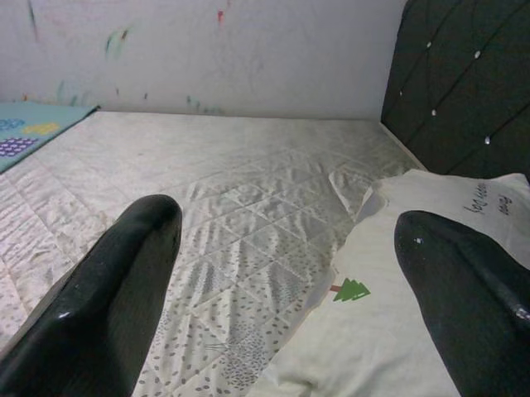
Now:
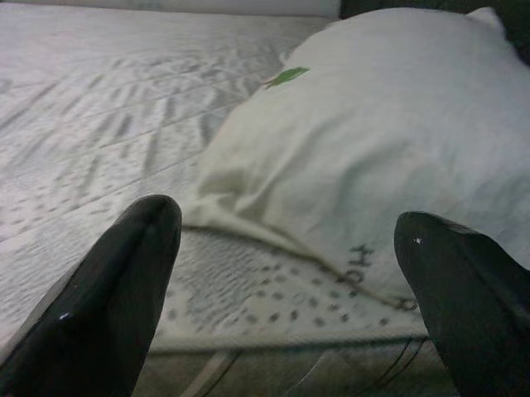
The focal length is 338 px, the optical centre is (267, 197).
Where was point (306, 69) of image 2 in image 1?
[367, 291]
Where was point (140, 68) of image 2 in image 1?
[213, 199]
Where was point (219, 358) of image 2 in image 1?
out of view
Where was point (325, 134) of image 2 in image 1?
[384, 373]
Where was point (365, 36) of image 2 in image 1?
hidden
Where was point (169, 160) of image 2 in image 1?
[248, 325]
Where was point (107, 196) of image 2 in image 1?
[205, 369]
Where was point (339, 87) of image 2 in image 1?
[394, 325]
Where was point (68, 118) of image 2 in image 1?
hidden
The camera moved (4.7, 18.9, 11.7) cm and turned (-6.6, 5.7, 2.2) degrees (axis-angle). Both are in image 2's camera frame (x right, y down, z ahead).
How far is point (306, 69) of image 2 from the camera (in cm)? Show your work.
In image 1: (367, 291)
Lens distortion: small
Corrected for the turn = (367, 291) rotated by (6.6, -5.7, -2.2) degrees = (332, 245)
Shift in y = 245 - 69 = 176 px
Pixels from centre = 245 - 197 = 48 px
Depth = (focal length * move down - pixels from centre * move ahead) / shift = (338 * 18.9 - 48 * 11.7) / 176 = (6388.2 - 561.6) / 176 = 5826.6 / 176 = 33.1 cm
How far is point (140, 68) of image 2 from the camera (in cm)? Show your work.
In image 1: (213, 199)
Lens distortion: small
Corrected for the turn = (213, 199) rotated by (6.6, -5.7, -2.2) degrees = (177, 162)
Shift in y = 162 - 68 = 94 px
Pixels from centre = 162 - 197 = -35 px
Depth = (focal length * move down - pixels from centre * move ahead) / shift = (338 * 18.9 - (-35) * 11.7) / 94 = (6388.2 - (-409.5)) / 94 = 6797.7 / 94 = 72.3 cm
